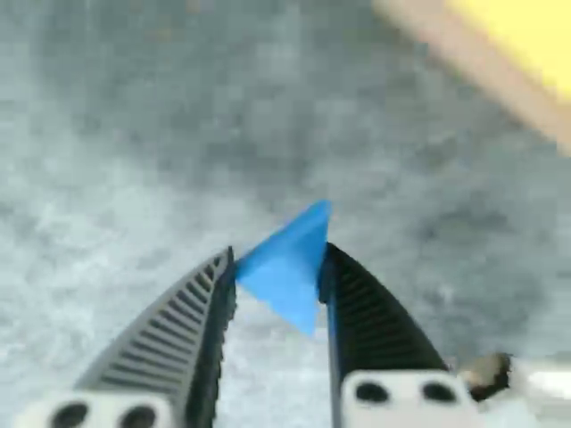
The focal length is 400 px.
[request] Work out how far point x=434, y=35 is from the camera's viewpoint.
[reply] 10.7 centimetres
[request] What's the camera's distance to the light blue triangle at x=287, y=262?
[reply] 11.9 centimetres
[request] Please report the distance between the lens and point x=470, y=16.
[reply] 10.4 centimetres
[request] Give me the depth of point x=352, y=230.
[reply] 14.6 centimetres
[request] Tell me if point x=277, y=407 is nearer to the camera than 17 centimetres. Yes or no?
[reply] No
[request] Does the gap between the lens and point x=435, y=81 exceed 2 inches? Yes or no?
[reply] Yes
